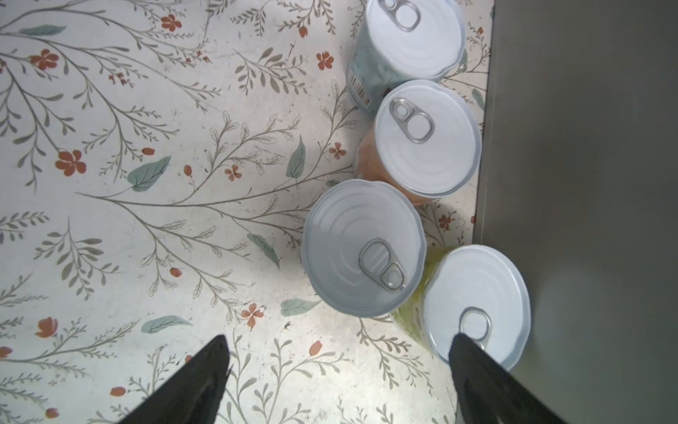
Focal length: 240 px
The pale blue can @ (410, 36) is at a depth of 164mm.
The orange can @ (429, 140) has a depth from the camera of 156mm.
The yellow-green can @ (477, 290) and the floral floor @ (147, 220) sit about 233mm from each other.
